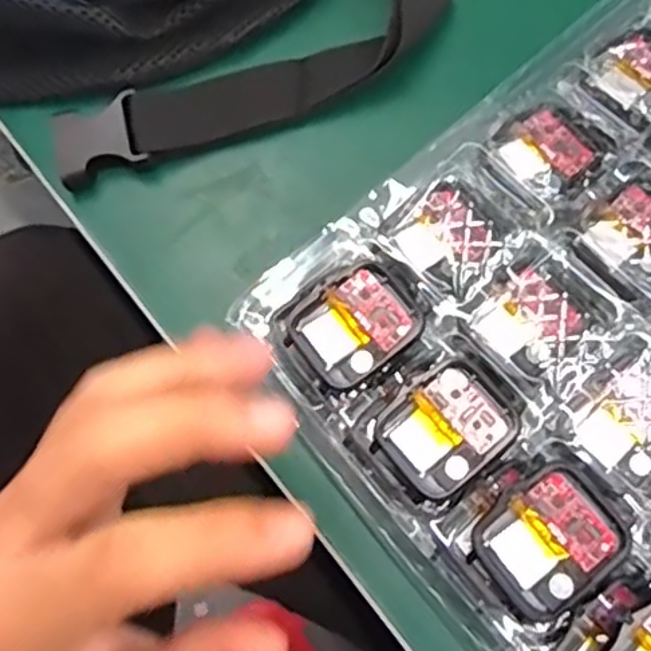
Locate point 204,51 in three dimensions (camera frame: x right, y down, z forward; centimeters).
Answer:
(-5.6, -12.9, 35.1)

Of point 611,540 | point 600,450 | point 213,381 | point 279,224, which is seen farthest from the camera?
point 279,224

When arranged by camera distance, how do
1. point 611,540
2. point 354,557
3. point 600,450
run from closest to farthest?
point 611,540
point 600,450
point 354,557

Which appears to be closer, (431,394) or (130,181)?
(431,394)

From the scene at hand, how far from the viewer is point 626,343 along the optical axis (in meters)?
0.257

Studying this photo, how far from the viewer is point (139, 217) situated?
0.343m

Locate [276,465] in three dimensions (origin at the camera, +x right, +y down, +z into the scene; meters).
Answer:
(-0.018, 0.053, 0.290)

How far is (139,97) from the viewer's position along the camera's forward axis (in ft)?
1.136

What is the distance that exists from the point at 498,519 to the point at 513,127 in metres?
0.156

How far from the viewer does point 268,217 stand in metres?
0.331

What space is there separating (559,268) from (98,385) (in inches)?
6.50

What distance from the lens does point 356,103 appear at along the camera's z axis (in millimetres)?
338

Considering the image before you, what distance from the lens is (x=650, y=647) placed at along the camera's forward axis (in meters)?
0.224

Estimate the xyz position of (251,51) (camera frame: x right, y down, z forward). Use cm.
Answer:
(-3.4, -13.1, 35.4)

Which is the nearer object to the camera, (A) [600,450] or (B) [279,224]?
(A) [600,450]

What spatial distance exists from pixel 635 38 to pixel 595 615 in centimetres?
22.4

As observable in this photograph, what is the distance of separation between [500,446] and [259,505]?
0.312ft

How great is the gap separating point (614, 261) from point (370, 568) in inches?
5.83

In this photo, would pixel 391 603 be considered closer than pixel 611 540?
No

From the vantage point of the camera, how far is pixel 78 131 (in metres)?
0.344

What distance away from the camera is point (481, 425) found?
0.833 ft

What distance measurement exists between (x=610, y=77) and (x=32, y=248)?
31.3cm

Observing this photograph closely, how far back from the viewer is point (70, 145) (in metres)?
0.343
